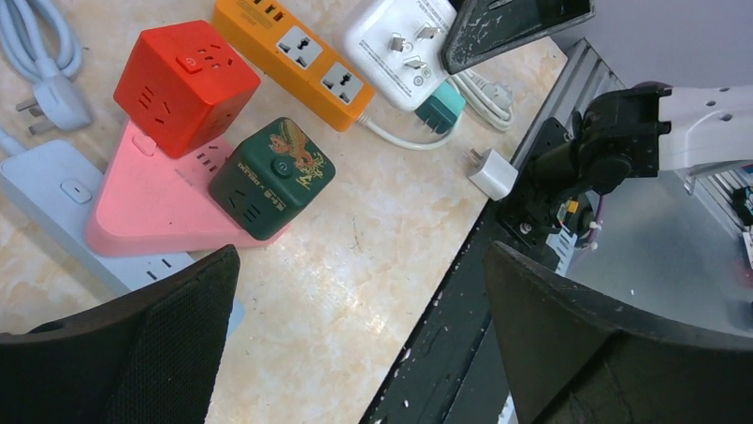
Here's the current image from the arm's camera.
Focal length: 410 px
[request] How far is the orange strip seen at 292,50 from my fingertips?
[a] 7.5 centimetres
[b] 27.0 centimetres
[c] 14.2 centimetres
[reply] b
